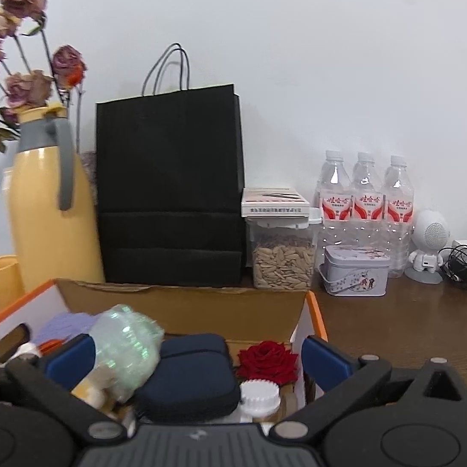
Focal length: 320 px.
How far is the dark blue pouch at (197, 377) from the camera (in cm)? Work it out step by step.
Real size ≈ 6.2 cm
Opposite edges: (146, 382), (235, 375)
Apparent size = √((235 − 146)² + (382 − 375)²) = 89 px
Depth = focal length × real size / apparent size = 320 × 6.2 / 89 = 22.3 cm
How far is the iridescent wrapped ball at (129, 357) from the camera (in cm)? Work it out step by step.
Real size ≈ 5.6 cm
Opposite edges: (88, 330), (153, 373)
Apparent size = √((153 − 88)² + (373 − 330)²) = 78 px
Depth = focal length × real size / apparent size = 320 × 5.6 / 78 = 23.0 cm
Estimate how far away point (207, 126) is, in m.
0.450
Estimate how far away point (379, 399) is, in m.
0.076
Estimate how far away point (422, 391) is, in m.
0.061
